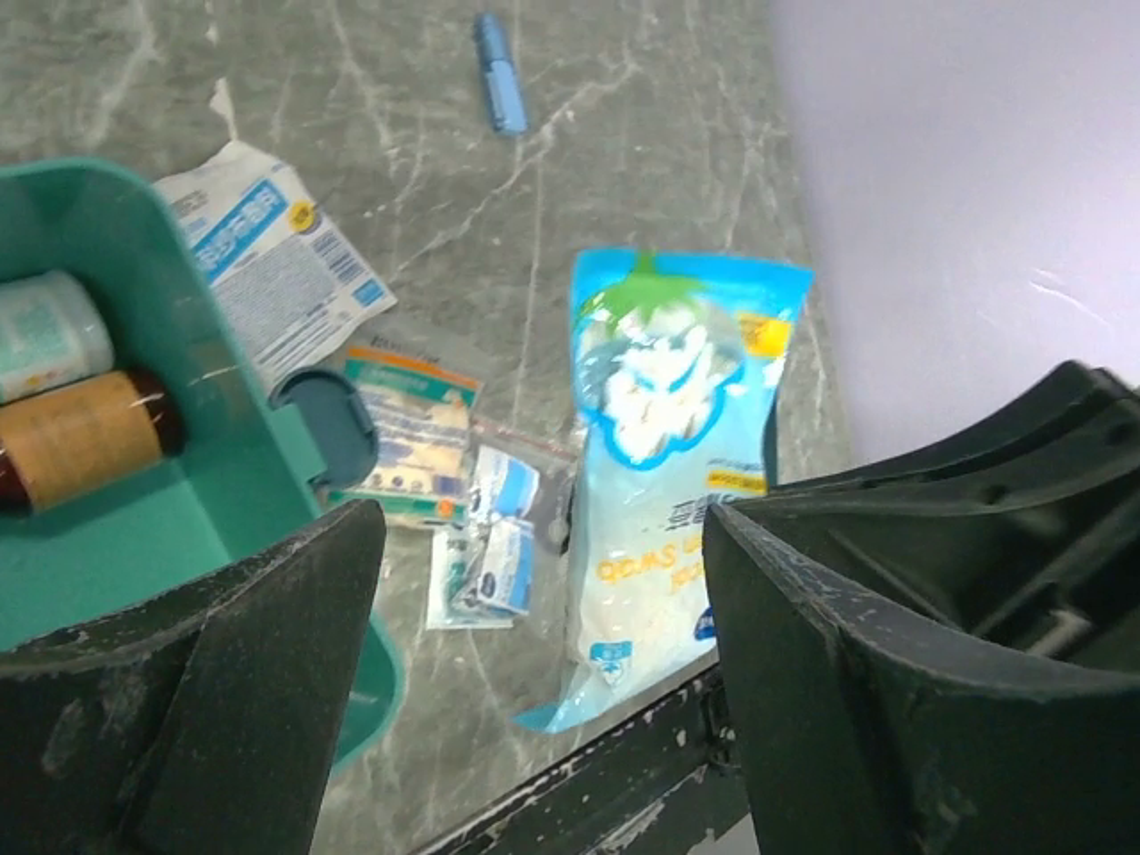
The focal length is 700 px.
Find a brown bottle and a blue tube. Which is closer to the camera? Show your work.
Brown bottle: at (77, 437), depth ≈ 26.7 cm
Blue tube: at (501, 79), depth ≈ 47.9 cm
Compare the depths: 26.7 < 47.9
Closer to the camera: brown bottle
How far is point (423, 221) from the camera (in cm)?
43.8
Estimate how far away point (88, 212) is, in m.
0.235
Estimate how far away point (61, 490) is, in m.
0.267
